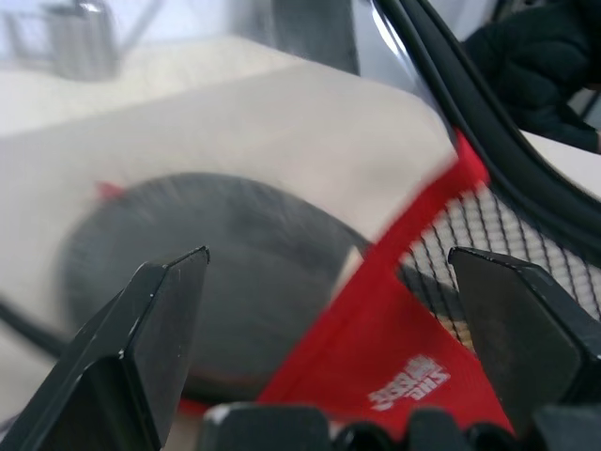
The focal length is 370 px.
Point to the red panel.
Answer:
(394, 329)

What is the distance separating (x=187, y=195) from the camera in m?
0.273

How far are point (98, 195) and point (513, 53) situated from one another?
3.423 feet

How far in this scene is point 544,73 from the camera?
35.58 inches

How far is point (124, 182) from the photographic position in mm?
278

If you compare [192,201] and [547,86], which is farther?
[547,86]

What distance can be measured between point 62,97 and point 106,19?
0.107 metres

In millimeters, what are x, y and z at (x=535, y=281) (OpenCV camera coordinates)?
(47, 10, 74)

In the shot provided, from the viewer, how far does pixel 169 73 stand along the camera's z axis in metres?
0.490

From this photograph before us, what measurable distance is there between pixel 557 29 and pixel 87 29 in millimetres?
1009

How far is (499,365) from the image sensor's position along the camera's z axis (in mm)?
80

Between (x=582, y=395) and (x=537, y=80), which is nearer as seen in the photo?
(x=582, y=395)

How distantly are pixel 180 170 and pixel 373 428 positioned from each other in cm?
28.1

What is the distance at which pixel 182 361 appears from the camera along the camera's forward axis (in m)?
0.079

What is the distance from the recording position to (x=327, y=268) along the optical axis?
236mm

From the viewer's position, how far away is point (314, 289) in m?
0.219

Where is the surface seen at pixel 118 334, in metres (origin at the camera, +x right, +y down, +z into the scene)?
(-0.029, 0.017, 0.061)

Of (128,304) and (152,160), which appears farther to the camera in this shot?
(152,160)
